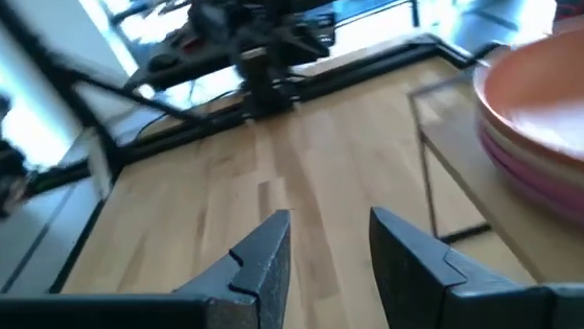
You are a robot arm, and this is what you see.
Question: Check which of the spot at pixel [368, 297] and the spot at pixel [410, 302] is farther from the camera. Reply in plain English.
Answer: The more distant is the spot at pixel [368, 297].

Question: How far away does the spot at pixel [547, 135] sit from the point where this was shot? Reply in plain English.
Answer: Maybe 9.4 inches.

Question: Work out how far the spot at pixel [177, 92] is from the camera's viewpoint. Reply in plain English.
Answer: That's 40.9 inches.

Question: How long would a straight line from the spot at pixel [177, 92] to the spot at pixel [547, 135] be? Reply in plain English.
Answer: Roughly 38.7 inches.

